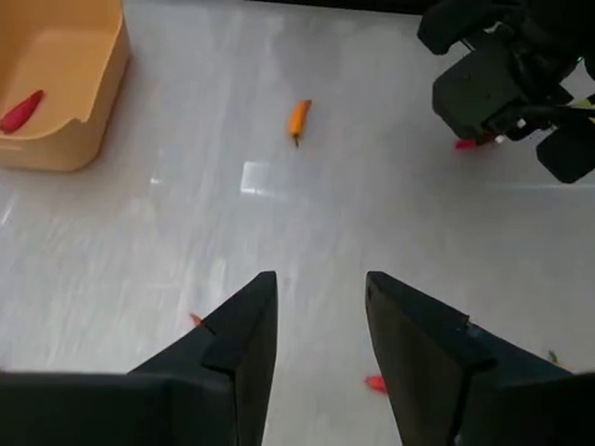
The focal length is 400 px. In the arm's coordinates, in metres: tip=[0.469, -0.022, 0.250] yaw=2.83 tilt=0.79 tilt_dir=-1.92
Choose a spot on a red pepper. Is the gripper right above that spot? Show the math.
Red pepper: at (14, 119)
Where the gripper would land: (289, 378)
Error right in the image: about -0.278 m
Error up in the image: about 0.244 m
Image right, in the arm's axes = (cos(yaw), sin(yaw)) = (cos(2.83), sin(2.83)) = (-0.952, 0.307)
Image up, in the arm's axes = (-sin(yaw), cos(yaw)) = (-0.307, -0.952)
Move = error right * image right + error up * image up = -0.278 * (-0.952, 0.307) + 0.244 * (-0.307, -0.952) = (0.190, -0.318) m
Goal = tip + move = (0.469, -0.022) + (0.190, -0.318) = (0.659, -0.340) m
Distance to move = sqrt(0.190^2 + (-0.318)^2) = 0.370 m
Lined up (within 0.02 m)? 0.370 >= 0.02, so no
